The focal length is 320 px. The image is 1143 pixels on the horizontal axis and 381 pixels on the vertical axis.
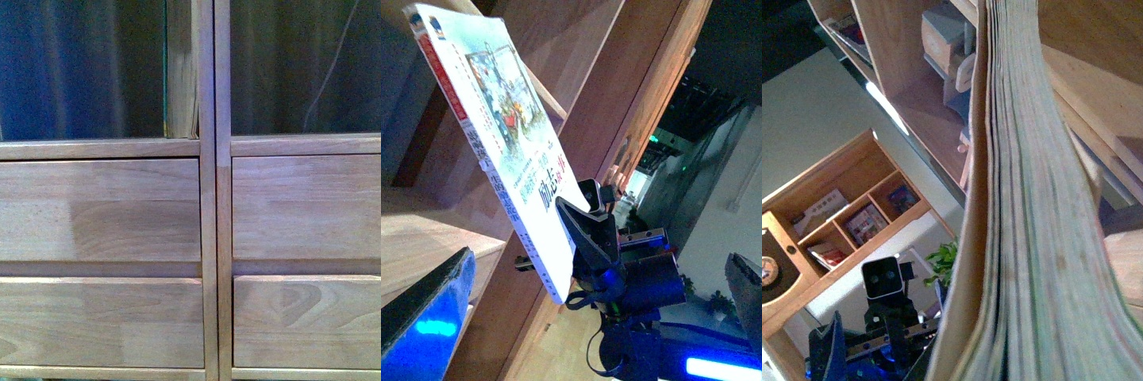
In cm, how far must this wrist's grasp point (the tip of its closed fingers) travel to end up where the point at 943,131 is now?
85.2

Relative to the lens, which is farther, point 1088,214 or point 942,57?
point 942,57

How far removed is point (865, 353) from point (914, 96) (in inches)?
31.18

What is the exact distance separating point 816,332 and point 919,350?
0.09m

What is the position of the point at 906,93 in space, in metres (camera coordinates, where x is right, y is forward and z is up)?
(-0.137, 0.952, 0.289)

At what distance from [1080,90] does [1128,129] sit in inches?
2.07

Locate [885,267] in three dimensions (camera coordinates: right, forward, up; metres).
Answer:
(-0.074, 0.355, -0.086)

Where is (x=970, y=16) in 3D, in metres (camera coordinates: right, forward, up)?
(0.018, 0.316, 0.174)

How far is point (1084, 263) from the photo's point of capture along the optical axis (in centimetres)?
6.3

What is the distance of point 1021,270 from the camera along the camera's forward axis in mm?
63

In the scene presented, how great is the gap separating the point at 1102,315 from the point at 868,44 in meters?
0.75

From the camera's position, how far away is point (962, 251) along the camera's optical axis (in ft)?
0.23

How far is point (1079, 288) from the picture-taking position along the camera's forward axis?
61 millimetres

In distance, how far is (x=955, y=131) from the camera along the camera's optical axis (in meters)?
0.93

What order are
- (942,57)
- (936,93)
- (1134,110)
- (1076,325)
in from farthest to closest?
(936,93) → (942,57) → (1134,110) → (1076,325)

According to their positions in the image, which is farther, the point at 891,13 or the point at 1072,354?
the point at 891,13

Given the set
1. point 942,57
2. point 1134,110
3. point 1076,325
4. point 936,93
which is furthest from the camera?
point 936,93

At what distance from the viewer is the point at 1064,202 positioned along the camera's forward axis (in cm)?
6.7

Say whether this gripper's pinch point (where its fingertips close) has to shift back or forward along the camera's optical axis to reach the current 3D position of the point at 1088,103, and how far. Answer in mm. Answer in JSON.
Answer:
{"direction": "forward", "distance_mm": 164}

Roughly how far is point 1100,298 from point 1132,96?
10.31 inches

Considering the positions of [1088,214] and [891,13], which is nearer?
[1088,214]

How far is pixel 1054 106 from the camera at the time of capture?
0.246ft

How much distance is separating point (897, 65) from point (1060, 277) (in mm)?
850

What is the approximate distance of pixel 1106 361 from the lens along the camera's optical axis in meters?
0.06

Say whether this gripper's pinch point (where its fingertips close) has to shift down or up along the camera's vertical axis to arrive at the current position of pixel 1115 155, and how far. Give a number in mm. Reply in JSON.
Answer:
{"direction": "up", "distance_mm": 55}

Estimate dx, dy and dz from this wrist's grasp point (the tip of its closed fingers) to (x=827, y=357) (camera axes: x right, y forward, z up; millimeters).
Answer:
(-118, 167, -116)

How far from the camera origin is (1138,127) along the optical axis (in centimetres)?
25.8
